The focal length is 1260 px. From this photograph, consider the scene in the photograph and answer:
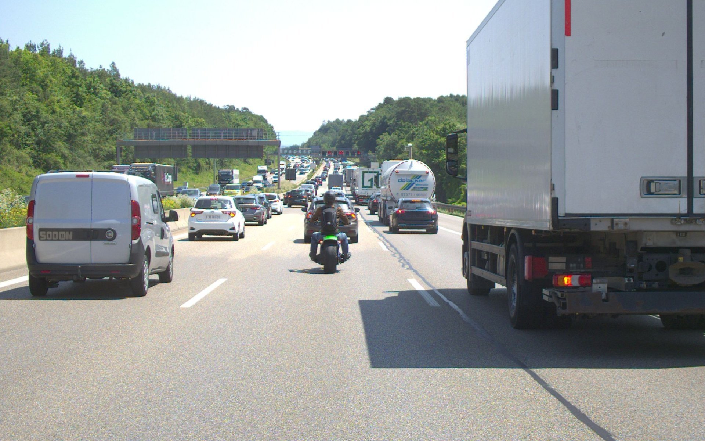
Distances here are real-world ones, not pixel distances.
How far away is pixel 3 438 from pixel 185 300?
10.4 m

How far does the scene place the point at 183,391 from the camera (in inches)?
383

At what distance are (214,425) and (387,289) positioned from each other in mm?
12569

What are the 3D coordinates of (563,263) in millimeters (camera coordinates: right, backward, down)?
(2247, -13242, 495)

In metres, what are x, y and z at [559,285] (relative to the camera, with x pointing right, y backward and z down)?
(2.24, -13.47, 0.73)

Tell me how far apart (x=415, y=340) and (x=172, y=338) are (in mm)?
2607

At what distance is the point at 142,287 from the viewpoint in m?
18.3

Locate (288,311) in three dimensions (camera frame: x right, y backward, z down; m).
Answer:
(-0.82, -16.57, 1.25)

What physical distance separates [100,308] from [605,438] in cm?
1029

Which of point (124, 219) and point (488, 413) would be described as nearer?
point (488, 413)

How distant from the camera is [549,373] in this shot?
1098 centimetres

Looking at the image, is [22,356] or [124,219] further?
[124,219]

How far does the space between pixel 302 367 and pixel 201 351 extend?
60.8 inches

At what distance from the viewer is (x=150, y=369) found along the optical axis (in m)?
11.0

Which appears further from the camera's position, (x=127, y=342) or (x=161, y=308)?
(x=161, y=308)

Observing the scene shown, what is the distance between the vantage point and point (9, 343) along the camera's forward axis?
12883 millimetres

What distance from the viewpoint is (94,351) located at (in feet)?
40.4

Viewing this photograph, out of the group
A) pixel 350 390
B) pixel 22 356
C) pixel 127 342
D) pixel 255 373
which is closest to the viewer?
pixel 350 390

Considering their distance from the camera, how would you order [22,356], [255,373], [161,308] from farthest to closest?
[161,308], [22,356], [255,373]

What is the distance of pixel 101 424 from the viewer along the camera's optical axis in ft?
27.4

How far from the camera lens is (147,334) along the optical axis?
13954 millimetres

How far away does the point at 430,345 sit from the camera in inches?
513

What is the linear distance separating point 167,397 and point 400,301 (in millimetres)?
9068
